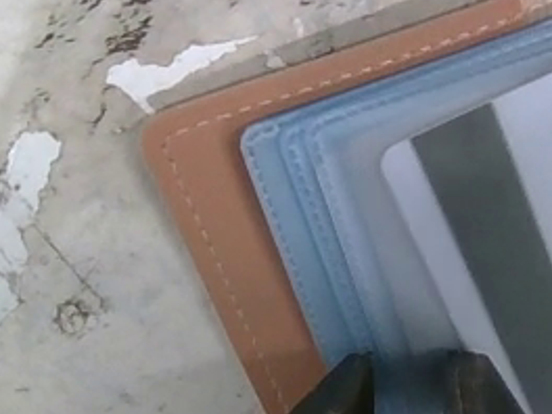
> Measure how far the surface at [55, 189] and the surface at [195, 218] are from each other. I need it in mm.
20mm
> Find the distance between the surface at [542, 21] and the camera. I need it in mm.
136mm
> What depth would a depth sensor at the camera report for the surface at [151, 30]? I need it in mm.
133mm
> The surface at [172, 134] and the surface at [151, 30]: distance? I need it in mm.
15mm
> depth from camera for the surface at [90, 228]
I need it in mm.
142mm
